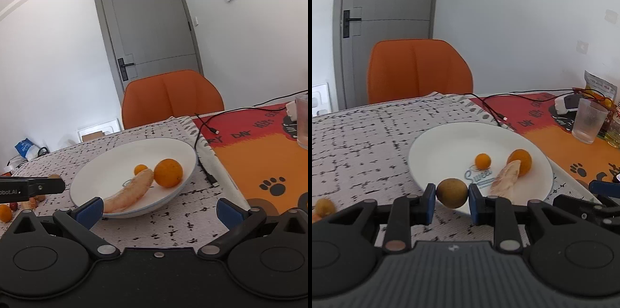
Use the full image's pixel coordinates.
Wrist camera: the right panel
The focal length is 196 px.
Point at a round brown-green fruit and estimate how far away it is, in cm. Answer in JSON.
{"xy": [452, 192], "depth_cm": 13.9}
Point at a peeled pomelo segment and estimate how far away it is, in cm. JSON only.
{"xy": [505, 179], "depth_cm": 23.9}
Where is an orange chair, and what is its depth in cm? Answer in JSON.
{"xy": [418, 69], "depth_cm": 77.8}
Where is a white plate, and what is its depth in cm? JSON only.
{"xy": [434, 148], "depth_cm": 30.1}
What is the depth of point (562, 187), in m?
0.275
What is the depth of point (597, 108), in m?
0.428
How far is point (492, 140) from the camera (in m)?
0.339
